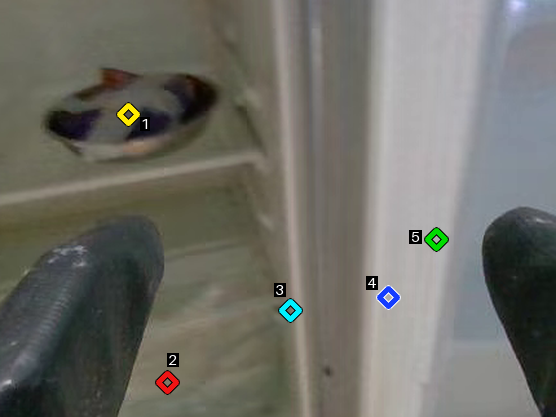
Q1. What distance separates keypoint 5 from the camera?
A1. From the lens, keypoint 5 is about 26.8 cm away.

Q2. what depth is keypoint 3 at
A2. From the viewpoint of this photo, keypoint 3 is 53.5 cm away.

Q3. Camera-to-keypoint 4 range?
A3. The camera sees keypoint 4 at a depth of 35.1 cm.

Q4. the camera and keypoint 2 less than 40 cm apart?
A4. No

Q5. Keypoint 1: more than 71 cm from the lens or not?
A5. No

